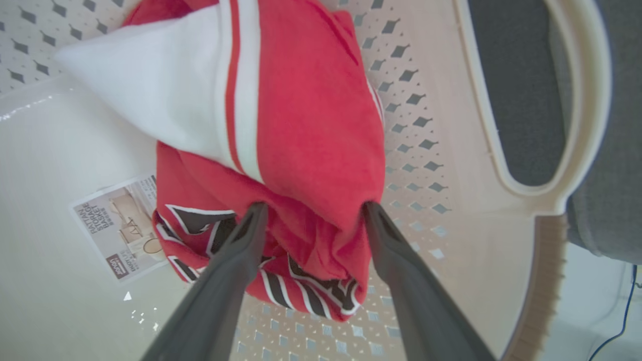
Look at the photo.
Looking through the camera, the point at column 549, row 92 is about 195 mm away.
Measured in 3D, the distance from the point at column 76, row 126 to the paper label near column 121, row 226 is 86 mm.
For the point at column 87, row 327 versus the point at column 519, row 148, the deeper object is the point at column 519, row 148.
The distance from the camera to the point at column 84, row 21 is 137 mm.
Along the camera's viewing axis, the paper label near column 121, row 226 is 202 mm out.
